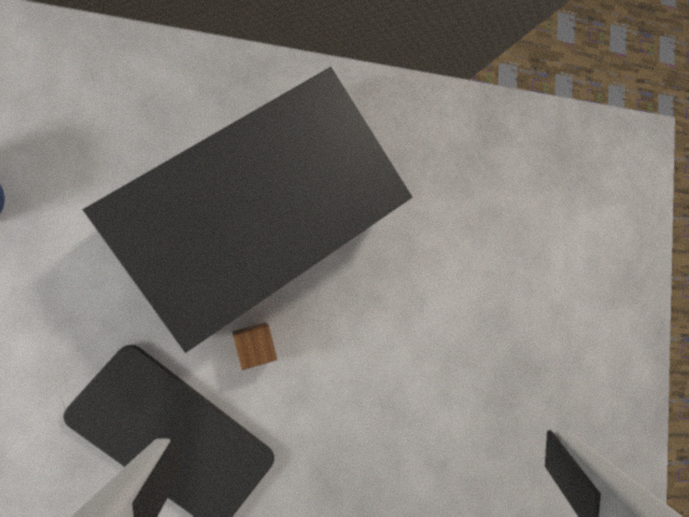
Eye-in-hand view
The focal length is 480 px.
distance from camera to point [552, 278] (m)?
0.49 meters.
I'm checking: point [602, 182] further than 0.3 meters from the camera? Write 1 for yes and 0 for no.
1
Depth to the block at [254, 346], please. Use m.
0.39 meters.
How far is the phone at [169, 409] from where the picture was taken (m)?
0.39 meters.
